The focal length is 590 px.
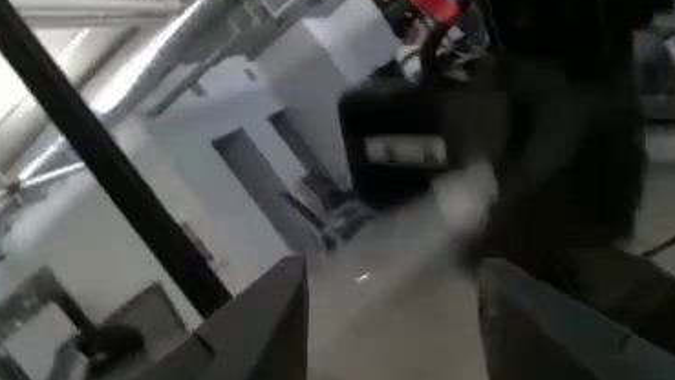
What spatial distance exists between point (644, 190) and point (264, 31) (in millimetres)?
4690

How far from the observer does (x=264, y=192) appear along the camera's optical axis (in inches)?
179.42

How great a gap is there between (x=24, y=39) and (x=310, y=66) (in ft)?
13.76

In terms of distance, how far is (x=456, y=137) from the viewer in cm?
24.2

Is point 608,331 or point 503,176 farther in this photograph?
point 503,176

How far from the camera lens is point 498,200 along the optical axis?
0.19 m

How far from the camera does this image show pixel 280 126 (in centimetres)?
468.8

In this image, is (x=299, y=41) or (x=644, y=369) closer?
(x=644, y=369)

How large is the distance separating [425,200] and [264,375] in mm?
220

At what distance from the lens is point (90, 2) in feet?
12.11

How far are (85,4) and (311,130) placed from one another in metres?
1.86

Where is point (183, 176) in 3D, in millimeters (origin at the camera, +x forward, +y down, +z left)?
(4446, -106, 1151)

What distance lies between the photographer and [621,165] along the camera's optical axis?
0.664 feet

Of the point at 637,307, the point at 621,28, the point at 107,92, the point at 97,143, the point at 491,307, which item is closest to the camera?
the point at 491,307

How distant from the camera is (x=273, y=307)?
0.08m

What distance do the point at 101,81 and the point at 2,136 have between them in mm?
843

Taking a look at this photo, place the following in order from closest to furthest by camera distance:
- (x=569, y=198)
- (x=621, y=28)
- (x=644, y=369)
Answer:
(x=644, y=369) < (x=569, y=198) < (x=621, y=28)

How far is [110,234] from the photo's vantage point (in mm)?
4515

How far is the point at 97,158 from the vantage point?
627 millimetres

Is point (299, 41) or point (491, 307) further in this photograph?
point (299, 41)

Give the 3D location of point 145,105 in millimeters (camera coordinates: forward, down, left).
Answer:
(4478, -648, 1457)

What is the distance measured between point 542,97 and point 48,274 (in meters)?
4.80

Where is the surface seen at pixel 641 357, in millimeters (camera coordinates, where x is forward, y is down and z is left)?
(65, 18, -33)
